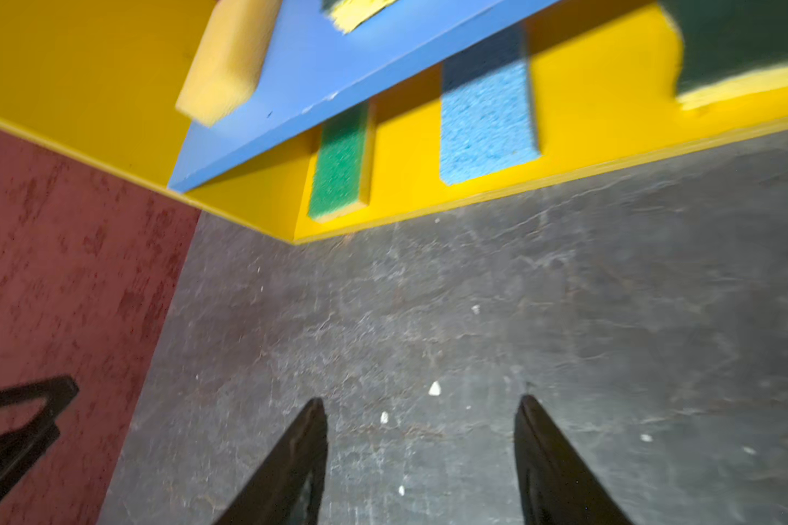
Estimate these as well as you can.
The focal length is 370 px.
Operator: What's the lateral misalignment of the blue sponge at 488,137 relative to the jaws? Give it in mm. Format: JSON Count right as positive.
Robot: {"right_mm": 53}
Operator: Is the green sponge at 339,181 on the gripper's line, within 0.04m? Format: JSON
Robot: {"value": false}
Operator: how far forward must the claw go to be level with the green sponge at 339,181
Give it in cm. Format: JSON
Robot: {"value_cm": 27.1}
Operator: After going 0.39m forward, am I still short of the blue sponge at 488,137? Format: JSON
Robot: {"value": false}
